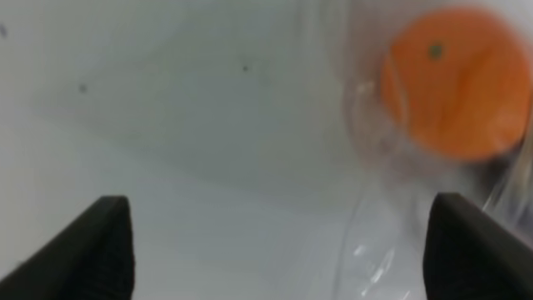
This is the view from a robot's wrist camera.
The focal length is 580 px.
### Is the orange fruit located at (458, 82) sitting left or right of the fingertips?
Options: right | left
right

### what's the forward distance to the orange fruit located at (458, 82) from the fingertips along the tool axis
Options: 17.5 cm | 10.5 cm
10.5 cm

